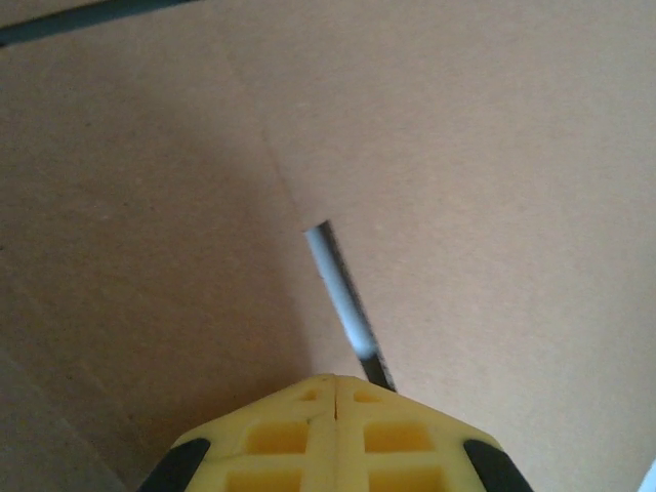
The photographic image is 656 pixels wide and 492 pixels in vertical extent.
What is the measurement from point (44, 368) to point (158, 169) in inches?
1.80

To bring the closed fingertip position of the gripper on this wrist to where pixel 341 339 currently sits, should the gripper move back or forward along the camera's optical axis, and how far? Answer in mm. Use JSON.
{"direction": "forward", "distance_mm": 30}

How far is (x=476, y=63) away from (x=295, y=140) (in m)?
0.08

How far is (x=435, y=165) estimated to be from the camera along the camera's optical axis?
0.443 feet

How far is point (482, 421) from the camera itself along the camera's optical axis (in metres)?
0.18

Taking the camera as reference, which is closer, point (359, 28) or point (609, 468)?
point (359, 28)

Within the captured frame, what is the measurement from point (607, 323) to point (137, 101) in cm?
27.9

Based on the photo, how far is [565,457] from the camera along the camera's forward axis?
0.798 feet

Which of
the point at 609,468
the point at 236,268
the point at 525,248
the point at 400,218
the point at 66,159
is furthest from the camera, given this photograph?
the point at 609,468

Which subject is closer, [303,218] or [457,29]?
[303,218]

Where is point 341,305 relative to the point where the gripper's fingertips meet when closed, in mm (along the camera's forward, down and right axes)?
(28, -17, 3)

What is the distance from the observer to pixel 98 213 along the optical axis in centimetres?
8.1

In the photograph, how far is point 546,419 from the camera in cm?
21.9

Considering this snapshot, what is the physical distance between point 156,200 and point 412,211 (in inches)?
3.12

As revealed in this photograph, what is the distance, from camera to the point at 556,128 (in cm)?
17.6

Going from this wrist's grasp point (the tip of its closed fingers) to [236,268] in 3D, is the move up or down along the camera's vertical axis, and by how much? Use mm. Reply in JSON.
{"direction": "up", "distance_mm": 29}

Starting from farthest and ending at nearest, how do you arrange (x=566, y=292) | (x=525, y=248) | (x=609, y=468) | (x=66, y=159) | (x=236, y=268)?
(x=609, y=468) → (x=566, y=292) → (x=525, y=248) → (x=236, y=268) → (x=66, y=159)

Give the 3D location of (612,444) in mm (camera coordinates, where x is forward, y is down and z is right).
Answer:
(291, 142, 207)

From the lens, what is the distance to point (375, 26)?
11.2 cm

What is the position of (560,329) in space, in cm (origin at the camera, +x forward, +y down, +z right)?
(21.0, 4.2, 12.2)

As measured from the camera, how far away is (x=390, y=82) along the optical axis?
118 mm

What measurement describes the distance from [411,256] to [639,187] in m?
0.20

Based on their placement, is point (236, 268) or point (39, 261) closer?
point (39, 261)

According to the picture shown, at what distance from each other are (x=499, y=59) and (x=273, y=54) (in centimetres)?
9.3

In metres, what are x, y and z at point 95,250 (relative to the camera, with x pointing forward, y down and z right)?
(0.082, 0.000, -0.047)

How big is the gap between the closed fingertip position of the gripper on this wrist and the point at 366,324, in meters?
0.04

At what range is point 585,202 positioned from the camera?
20.4 centimetres
